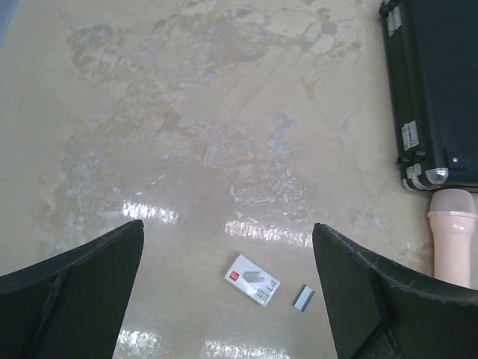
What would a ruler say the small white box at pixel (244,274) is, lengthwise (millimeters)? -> 52 millimeters
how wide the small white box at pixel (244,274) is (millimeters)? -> 29 millimeters
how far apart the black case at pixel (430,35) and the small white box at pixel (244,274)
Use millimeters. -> 370 millimeters
